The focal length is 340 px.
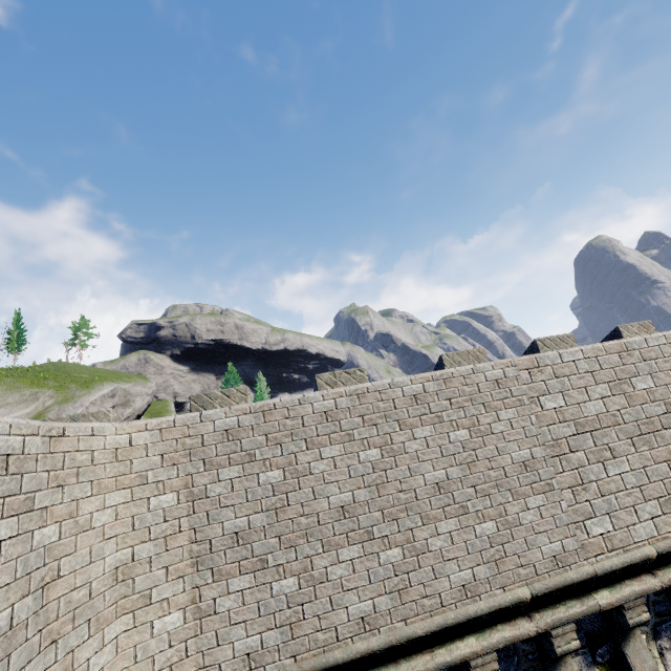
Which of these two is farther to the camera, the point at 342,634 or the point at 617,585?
the point at 617,585

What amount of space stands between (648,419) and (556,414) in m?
1.40

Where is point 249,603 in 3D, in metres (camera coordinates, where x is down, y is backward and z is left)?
(2.60, -3.25, 0.84)

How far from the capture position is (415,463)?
391 centimetres

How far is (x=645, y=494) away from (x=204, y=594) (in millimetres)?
5271

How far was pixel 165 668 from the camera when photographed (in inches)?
116

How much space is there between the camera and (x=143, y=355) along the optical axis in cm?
7381

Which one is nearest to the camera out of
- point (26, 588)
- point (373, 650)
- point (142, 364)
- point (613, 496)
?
point (26, 588)

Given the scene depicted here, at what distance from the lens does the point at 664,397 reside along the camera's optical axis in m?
4.71

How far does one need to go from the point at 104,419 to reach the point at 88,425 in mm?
5370

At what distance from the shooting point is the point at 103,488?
3029mm

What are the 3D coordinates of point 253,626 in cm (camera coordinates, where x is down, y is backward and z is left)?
(278, -320, 79)

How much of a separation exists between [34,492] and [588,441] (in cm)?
575

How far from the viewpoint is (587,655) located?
4004 mm

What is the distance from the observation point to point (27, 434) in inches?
94.7

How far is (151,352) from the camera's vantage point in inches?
2990

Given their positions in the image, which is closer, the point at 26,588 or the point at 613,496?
the point at 26,588

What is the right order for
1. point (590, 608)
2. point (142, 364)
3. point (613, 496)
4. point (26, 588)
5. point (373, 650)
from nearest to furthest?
point (26, 588) < point (373, 650) < point (590, 608) < point (613, 496) < point (142, 364)

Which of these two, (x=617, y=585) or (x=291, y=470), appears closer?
(x=291, y=470)

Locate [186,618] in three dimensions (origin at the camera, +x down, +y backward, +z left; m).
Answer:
(2.63, -3.12, 1.39)

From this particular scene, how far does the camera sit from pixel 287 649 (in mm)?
3186

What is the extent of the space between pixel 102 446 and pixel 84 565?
94cm

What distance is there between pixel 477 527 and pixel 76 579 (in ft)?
12.5
